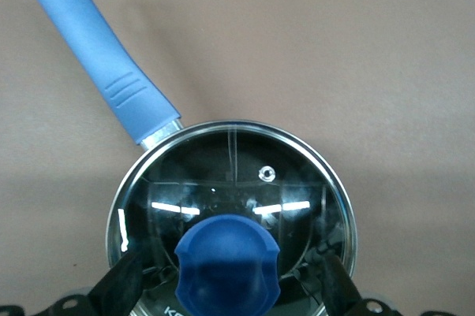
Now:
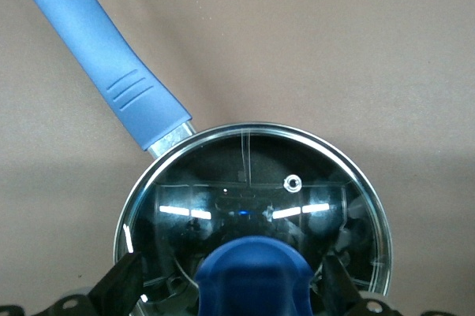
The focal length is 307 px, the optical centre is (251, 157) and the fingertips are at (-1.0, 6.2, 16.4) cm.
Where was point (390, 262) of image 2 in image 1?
[355, 256]
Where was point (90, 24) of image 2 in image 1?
[93, 32]
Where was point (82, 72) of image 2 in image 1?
[84, 75]
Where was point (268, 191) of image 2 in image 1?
[251, 188]
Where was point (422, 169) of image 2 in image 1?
[395, 170]
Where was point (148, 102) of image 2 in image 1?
[142, 101]
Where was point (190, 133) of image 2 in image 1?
[178, 129]
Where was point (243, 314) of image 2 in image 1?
[218, 284]
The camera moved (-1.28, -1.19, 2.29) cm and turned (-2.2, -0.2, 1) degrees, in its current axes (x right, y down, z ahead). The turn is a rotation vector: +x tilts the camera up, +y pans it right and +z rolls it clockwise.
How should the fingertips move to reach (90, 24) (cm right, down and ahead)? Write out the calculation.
Match in image 1: (93, 32)
Lens distortion: small
With the camera's turn undone = (93, 32) rotated by (2.2, 0.2, -1) degrees = (89, 21)
Shift in y = 21 - 24 = -3 px, too small to triangulate
Depth ≈ 16.6 cm
Right of the camera = (x - centre x) · depth / focal length = (90 - 251) · 16.6 / 307 = -8.7 cm
Down from the camera = (y - centre y) · depth / focal length = (24 - 157) · 16.6 / 307 = -7.2 cm
From the fingertips = (right, down, depth) - fingertips = (-8.7, -7.2, 16.6) - (-1.0, 6.2, 16.4) = (-7.7, -13.4, 0.2) cm
If I closed now, would that point be between the fingertips? no
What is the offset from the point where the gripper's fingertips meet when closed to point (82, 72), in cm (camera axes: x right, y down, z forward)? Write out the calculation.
Match in image 1: (84, 75)
Lens distortion: small
With the camera's turn undone = (84, 75) rotated by (2.2, 0.2, -1) degrees = (82, 65)
Shift in y = 65 - 72 = -7 px, too small to triangulate
Depth ≈ 26.6 cm
Right of the camera ≈ -14.8 cm
Down from the camera ≈ -7.5 cm
From the fingertips = (right, down, depth) - fingertips = (-14.8, -7.5, 26.6) - (-1.0, 6.2, 16.4) = (-13.8, -13.7, 10.2) cm
If I closed now, would that point be between the fingertips? no
